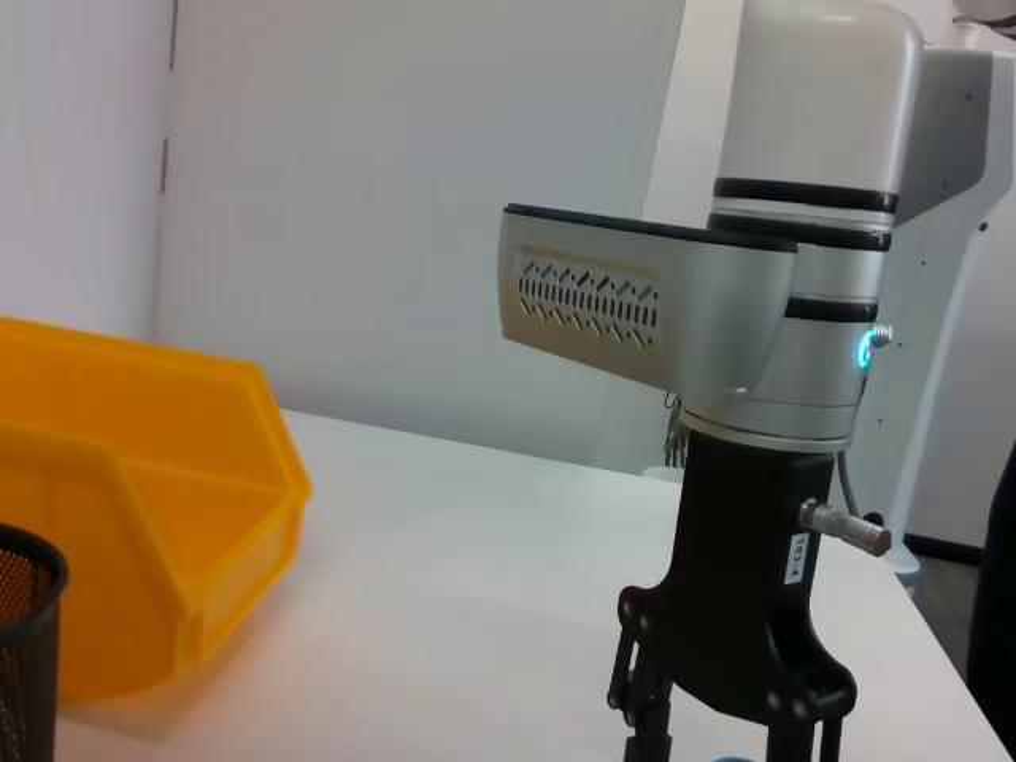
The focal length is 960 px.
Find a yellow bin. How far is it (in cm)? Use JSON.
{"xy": [143, 523], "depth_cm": 35.8}
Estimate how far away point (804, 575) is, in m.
0.289
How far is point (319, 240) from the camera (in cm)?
81.1
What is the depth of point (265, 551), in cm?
45.2
